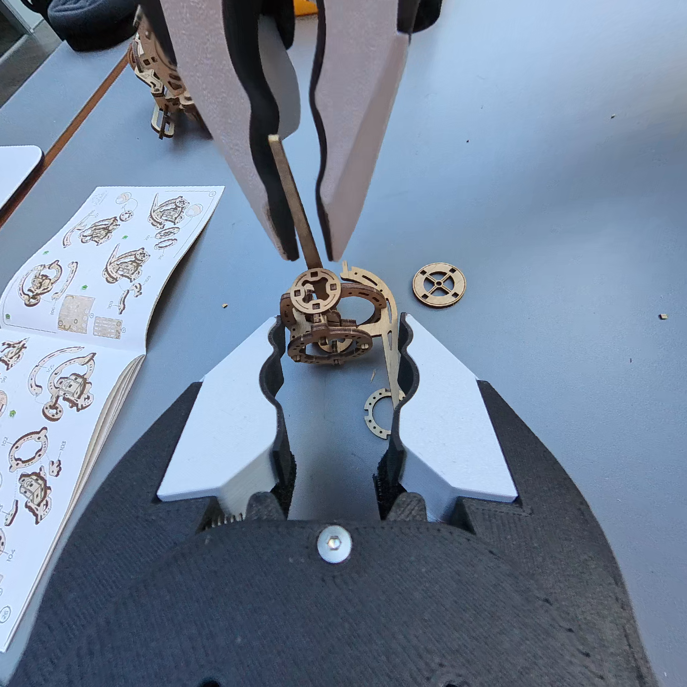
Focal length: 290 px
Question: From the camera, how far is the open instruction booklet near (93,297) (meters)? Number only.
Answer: 0.205

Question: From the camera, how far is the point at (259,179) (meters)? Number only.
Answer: 0.095

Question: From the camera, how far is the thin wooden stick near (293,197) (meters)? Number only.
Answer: 0.102

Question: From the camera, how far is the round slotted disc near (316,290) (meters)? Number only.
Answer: 0.128

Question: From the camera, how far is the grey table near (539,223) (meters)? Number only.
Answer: 0.176

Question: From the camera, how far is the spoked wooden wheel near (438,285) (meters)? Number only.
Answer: 0.171

